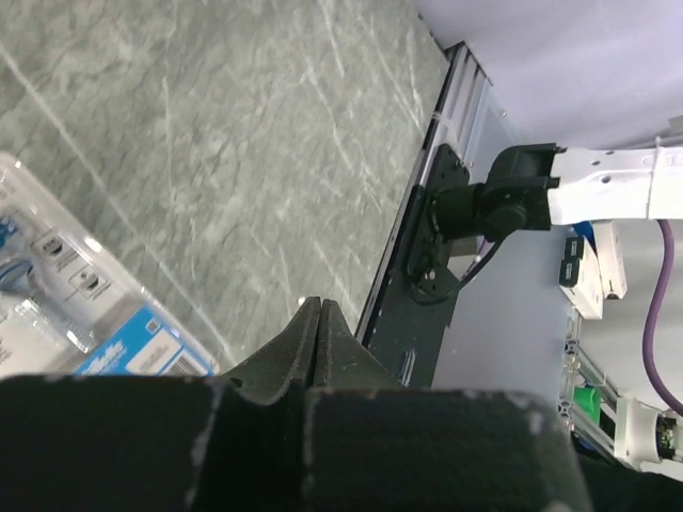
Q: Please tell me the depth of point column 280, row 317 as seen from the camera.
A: 35.9 cm
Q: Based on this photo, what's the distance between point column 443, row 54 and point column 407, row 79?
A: 11.4 cm
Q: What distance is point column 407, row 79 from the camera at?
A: 52.1 cm
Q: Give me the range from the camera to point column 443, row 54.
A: 59.1 cm
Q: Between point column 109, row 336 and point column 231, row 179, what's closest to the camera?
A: Point column 109, row 336
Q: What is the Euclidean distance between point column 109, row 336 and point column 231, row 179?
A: 14.8 cm
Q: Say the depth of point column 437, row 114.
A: 56.0 cm
